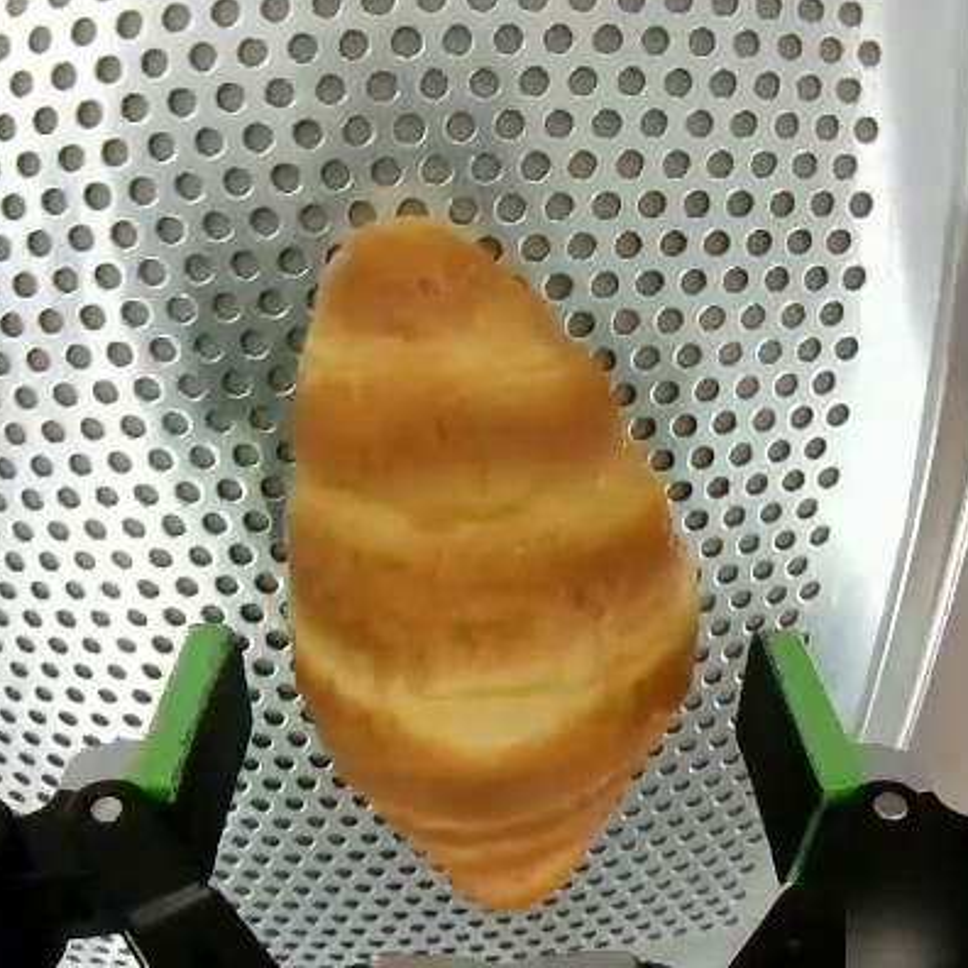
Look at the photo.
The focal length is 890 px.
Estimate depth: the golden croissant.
12.0 centimeters.
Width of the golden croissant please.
6.3 centimeters.
